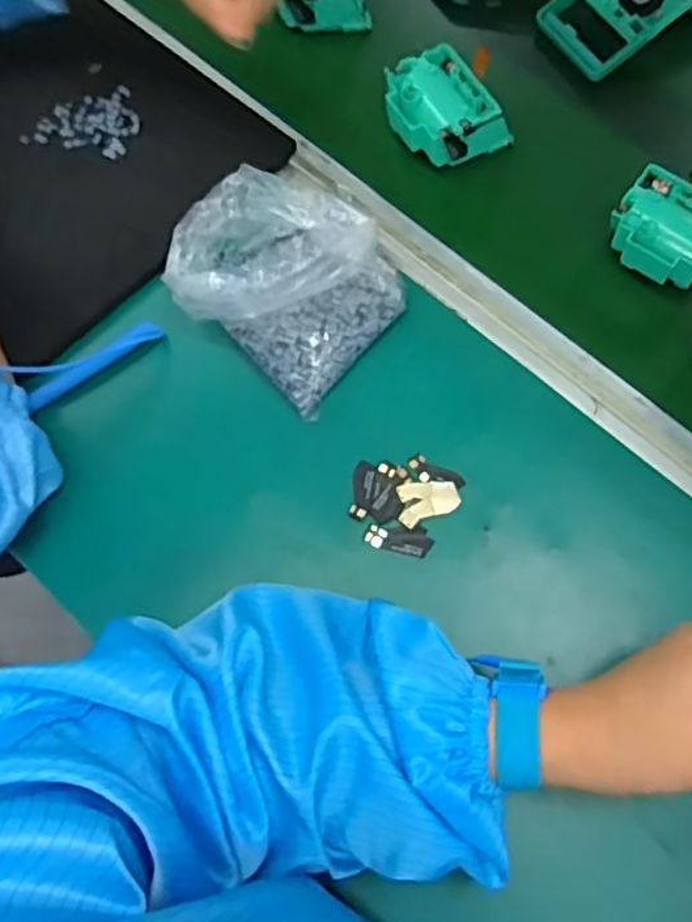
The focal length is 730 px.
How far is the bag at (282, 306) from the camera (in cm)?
46.5
